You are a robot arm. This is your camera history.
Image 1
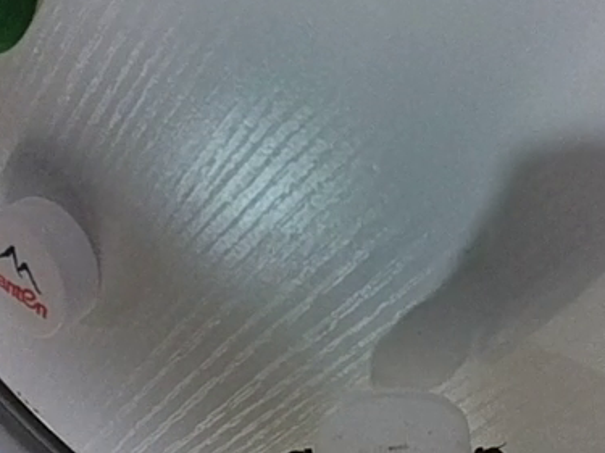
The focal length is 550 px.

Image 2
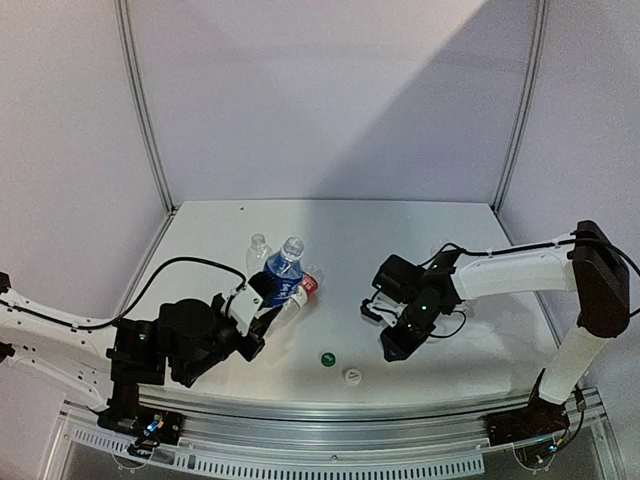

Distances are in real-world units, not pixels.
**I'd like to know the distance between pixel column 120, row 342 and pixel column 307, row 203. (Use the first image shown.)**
~2.5 in

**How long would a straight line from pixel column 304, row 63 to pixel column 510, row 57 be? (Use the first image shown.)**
~1.4 in

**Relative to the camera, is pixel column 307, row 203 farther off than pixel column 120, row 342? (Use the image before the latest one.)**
No

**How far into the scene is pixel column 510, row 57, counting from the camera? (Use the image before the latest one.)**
~3.4 in

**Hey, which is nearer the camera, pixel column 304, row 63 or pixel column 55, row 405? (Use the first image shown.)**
Pixel column 304, row 63

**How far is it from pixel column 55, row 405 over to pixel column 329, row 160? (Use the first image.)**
~4.5 in

